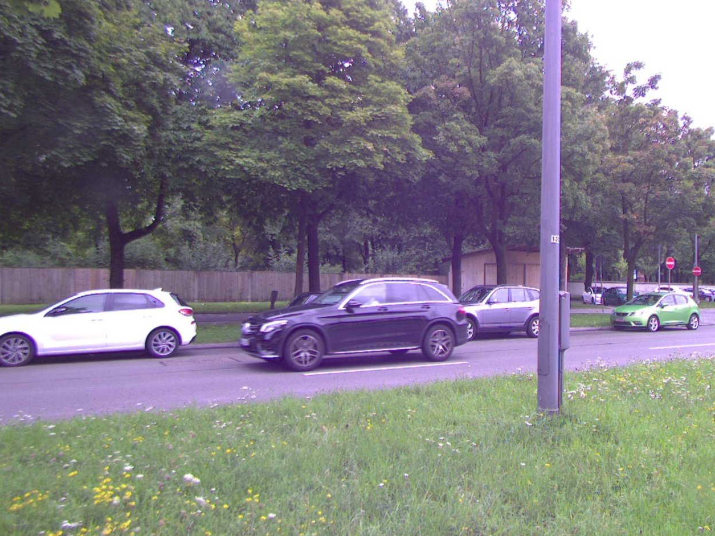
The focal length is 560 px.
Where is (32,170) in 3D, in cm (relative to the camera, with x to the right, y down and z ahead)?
(-1090, -318, 2034)

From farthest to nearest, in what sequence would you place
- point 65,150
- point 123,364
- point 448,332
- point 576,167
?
point 576,167 → point 65,150 → point 448,332 → point 123,364

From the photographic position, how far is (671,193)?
2286 centimetres

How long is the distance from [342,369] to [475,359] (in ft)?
9.09

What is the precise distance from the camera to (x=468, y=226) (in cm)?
2875

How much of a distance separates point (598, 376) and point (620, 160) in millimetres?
18352

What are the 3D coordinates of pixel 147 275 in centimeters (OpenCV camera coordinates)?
(-1161, 45, 3283)

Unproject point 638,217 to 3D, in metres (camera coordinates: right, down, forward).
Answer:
(12.71, -2.21, 24.26)

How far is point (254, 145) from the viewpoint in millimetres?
15735

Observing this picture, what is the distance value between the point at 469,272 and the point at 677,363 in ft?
104

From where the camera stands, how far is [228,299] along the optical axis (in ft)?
92.6

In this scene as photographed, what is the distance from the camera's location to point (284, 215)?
91.8 feet

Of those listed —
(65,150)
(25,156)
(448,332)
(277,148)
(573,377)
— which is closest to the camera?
(573,377)

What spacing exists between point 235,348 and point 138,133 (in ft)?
18.6

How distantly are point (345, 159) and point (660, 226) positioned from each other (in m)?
17.0

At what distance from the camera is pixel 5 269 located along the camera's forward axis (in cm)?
2993

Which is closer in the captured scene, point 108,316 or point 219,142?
point 108,316

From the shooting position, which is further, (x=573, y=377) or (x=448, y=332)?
(x=448, y=332)

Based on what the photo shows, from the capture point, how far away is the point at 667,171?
25.2m

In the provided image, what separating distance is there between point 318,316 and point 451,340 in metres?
2.94

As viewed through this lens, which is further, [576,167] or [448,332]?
[576,167]

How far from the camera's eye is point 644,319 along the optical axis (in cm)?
1988

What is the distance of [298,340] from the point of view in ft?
35.3
